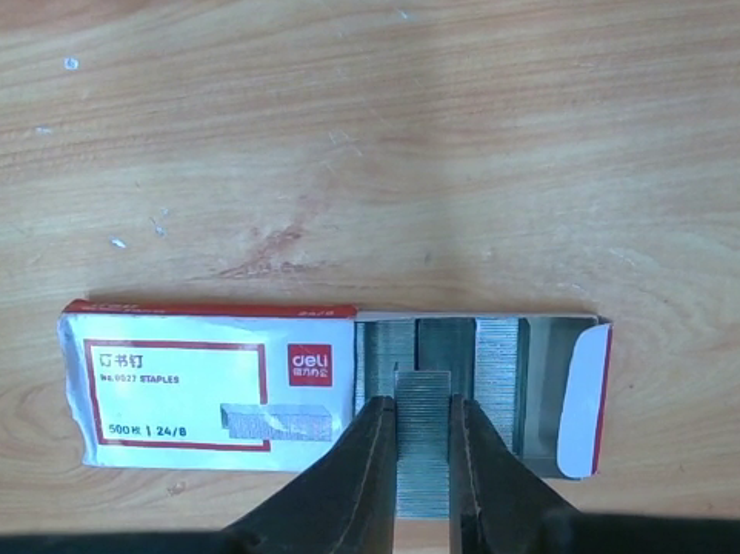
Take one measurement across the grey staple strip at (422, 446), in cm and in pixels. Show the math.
Physical size ≈ 3.3 cm
Endpoints: (422, 371), (422, 517)
Apparent size = 517 − 371 = 146 px
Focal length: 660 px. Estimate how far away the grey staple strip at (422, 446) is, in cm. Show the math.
Distance = focal length × physical size ÷ apparent size = 660 × 3.3 ÷ 146 = 14.9 cm
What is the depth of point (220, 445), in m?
0.16
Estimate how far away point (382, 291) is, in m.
0.16
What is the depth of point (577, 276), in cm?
15.5
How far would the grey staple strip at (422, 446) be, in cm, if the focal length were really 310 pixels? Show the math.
Distance = focal length × physical size ÷ apparent size = 310 × 3.3 ÷ 146 = 7.0 cm
